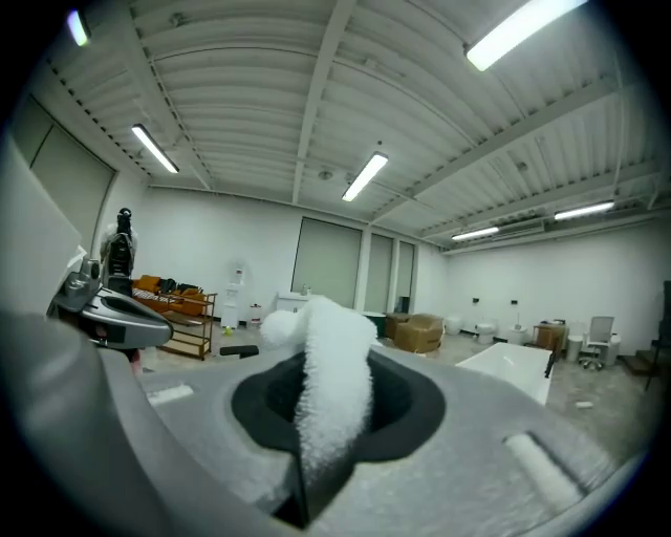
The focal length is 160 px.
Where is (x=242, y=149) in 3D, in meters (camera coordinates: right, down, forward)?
(-1.476, -1.742, 1.882)

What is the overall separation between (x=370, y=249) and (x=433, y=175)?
244.8 centimetres

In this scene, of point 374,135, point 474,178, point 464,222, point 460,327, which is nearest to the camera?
point 374,135

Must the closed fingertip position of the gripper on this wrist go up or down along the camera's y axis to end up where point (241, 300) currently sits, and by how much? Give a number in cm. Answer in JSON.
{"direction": "down", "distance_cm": 69.3}

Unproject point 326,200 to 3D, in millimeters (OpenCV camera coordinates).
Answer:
(-307, -1439, 3456)

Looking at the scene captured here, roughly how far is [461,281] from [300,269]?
4.842 metres

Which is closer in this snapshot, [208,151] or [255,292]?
[208,151]

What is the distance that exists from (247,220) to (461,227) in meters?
4.834

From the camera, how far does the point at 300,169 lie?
7.106 feet

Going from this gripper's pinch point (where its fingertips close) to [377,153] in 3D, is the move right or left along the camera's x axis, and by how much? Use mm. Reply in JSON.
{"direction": "right", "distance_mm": 431}

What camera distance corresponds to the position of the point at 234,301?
2681 millimetres

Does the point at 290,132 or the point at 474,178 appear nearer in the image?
the point at 290,132

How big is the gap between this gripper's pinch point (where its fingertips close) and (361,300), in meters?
3.904

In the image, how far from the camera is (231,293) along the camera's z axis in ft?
8.784

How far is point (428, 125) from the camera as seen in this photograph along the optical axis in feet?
4.251

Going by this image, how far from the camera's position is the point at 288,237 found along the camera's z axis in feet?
11.195

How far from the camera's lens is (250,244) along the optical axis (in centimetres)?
312.1

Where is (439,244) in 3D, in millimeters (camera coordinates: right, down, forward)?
(3212, -629, 4642)

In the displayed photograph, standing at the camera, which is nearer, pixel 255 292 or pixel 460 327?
pixel 255 292

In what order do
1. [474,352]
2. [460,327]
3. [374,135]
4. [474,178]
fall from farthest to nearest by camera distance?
1. [460,327]
2. [474,352]
3. [474,178]
4. [374,135]

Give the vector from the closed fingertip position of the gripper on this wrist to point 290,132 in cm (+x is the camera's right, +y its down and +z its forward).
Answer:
(-61.7, -172.4, 153.0)

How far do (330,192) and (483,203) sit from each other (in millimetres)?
3125

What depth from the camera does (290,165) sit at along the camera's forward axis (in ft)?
7.559

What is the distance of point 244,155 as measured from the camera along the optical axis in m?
2.041

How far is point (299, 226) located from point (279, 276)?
121.3cm

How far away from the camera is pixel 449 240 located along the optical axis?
179.69 inches

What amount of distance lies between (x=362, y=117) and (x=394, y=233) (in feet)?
11.060
